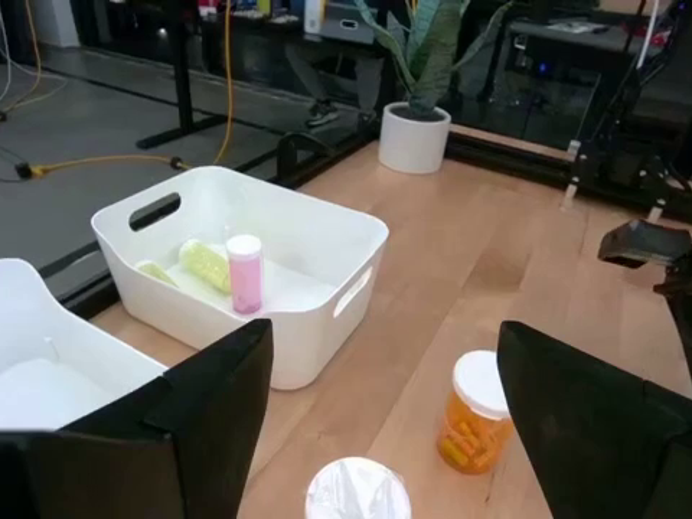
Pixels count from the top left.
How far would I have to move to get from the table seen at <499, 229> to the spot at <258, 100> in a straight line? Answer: 346.8 centimeters
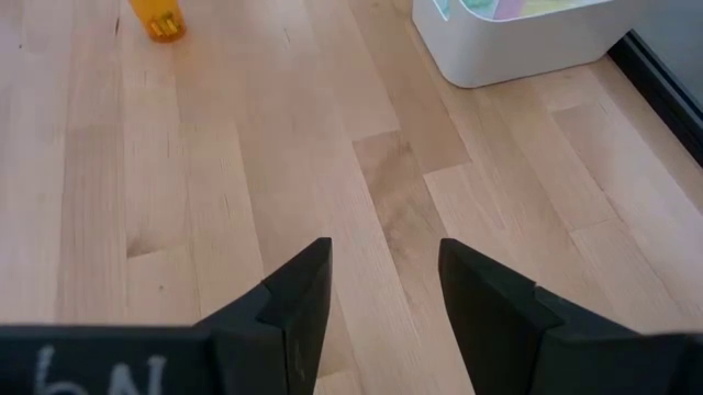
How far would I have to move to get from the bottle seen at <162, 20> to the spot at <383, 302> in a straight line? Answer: 33.5 centimeters
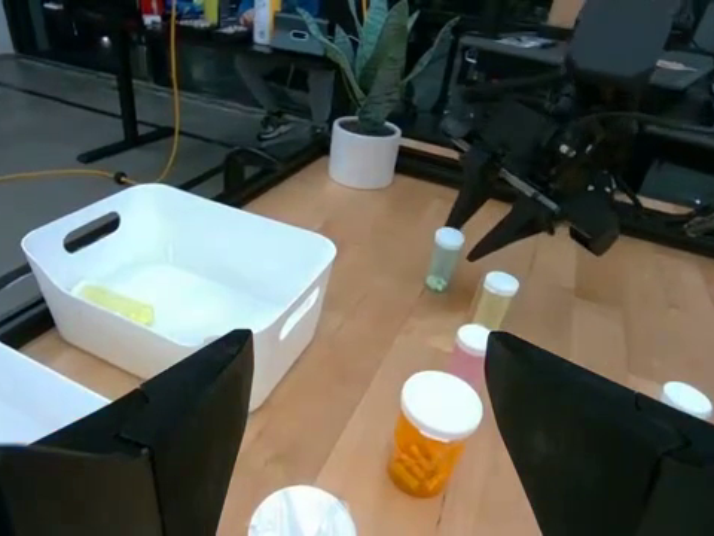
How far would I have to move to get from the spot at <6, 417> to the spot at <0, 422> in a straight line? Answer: 0.4 centimeters
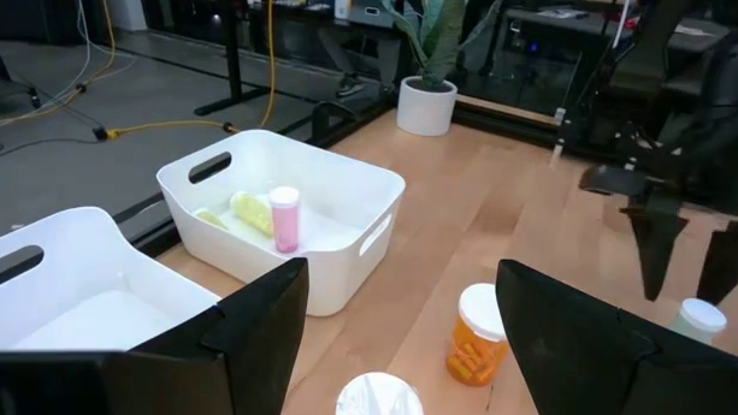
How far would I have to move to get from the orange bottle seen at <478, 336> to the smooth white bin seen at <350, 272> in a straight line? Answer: 10.7 centimeters
